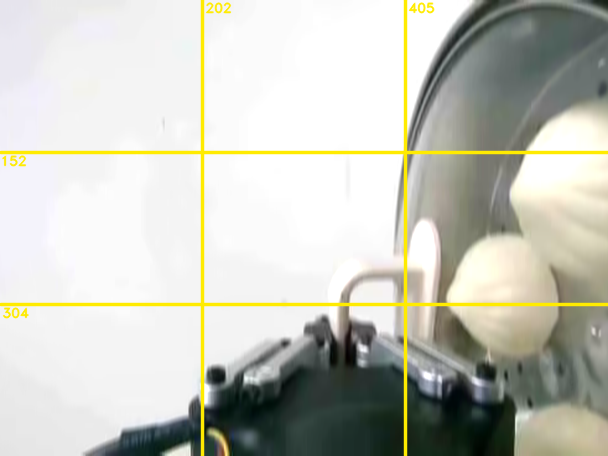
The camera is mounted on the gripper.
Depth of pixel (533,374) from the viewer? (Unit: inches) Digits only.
10.3
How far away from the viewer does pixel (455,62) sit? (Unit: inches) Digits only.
9.1
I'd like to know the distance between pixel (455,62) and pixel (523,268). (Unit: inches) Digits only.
4.9
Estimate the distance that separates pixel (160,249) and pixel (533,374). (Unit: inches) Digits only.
16.7
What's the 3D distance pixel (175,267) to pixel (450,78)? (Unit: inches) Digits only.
15.8
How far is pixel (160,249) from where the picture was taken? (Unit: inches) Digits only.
20.4
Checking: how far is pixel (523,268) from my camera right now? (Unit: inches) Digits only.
9.3
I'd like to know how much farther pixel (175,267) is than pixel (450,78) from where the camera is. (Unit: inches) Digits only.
11.1
